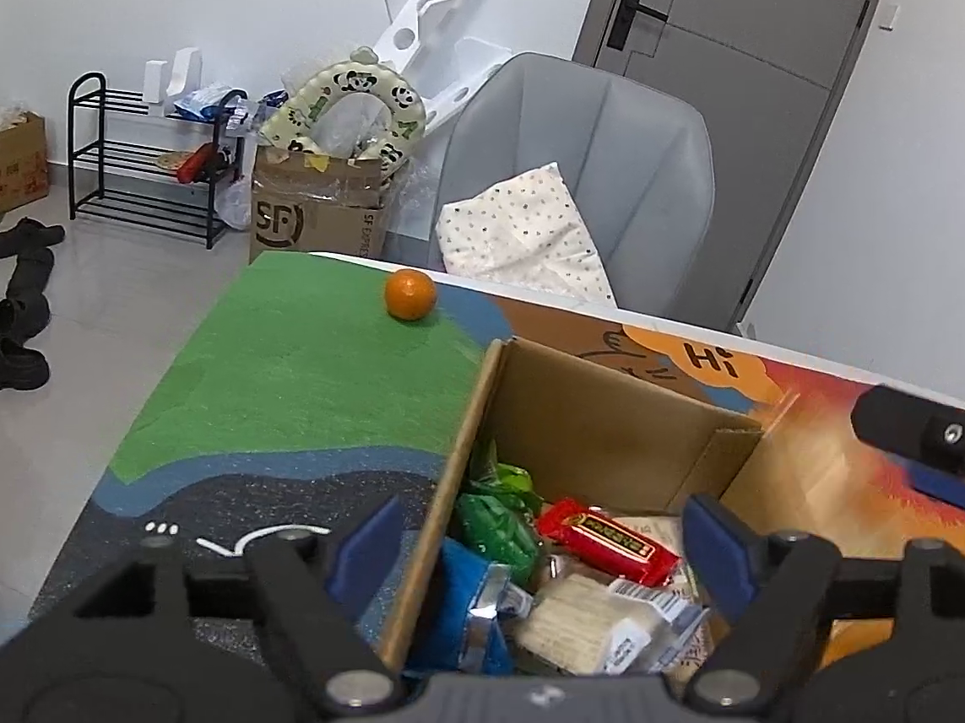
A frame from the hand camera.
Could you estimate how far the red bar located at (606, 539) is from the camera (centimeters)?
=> 29.8cm
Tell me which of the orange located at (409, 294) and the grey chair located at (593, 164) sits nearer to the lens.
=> the orange
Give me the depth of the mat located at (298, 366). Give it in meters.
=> 0.413m
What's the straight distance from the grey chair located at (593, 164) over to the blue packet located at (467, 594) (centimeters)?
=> 98.1cm
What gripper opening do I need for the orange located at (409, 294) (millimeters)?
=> 43mm
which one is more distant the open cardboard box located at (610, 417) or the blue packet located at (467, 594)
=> the open cardboard box
